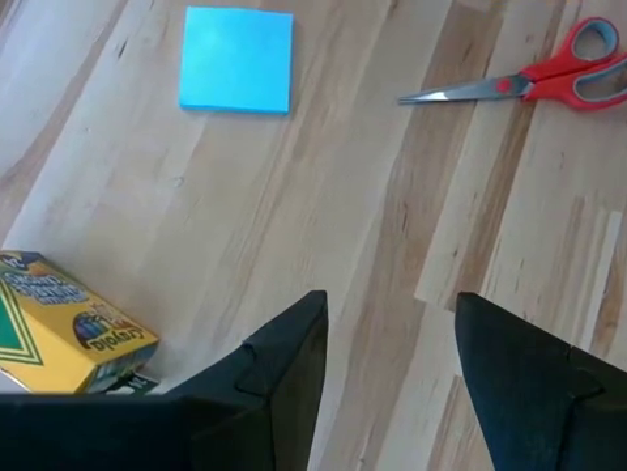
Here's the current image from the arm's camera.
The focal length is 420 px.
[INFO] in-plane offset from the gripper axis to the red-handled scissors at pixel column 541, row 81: Right by 12.9 centimetres, up by 5.9 centimetres.
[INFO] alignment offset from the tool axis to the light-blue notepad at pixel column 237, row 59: Left by 10.1 centimetres, up by 7.4 centimetres.
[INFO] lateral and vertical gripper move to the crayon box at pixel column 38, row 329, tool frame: Left by 16.7 centimetres, down by 5.5 centimetres.
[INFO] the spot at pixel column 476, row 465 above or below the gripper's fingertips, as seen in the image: Below.
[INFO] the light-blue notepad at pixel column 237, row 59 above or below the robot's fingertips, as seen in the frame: Above.
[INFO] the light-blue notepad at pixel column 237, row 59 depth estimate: 30.6 centimetres.
